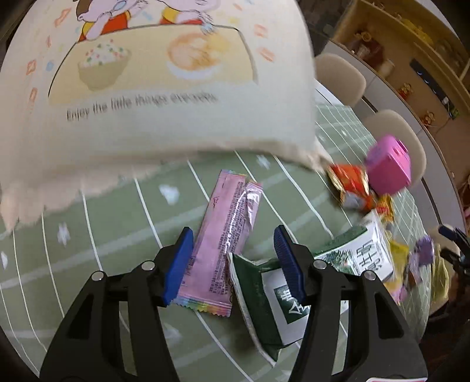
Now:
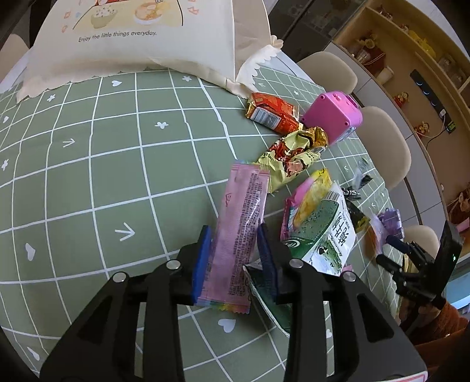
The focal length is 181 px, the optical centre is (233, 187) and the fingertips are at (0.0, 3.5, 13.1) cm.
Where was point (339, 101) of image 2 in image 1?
[399, 156]
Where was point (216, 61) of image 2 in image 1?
[299, 134]
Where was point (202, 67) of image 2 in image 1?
[282, 145]
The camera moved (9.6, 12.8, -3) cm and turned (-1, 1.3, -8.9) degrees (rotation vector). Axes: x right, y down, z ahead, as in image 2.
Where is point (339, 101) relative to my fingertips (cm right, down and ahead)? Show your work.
In image 1: (399, 156)
Lens distortion: too large to triangulate
Depth ≈ 23.1 cm
Right of the camera ≈ 17.2 cm
Down from the camera ≈ -13.9 cm
Offset = (right, down, depth) - fingertips = (17.2, -13.9, 23.1) - (0.0, 3.5, 13.1) = (17.2, -17.4, 10.0) cm
If I closed now, would that point be between the fingertips? no
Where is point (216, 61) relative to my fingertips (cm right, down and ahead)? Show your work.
In image 1: (299, 134)
Lens distortion: too large to triangulate
Depth ≈ 20.8 cm
Right of the camera ≈ -2.3 cm
Down from the camera ≈ -17.6 cm
Offset = (right, down, depth) - fingertips = (-2.3, -17.6, 20.8) - (0.0, 3.5, 13.1) = (-2.3, -21.1, 7.7) cm
If I closed now, would that point be between the fingertips? no
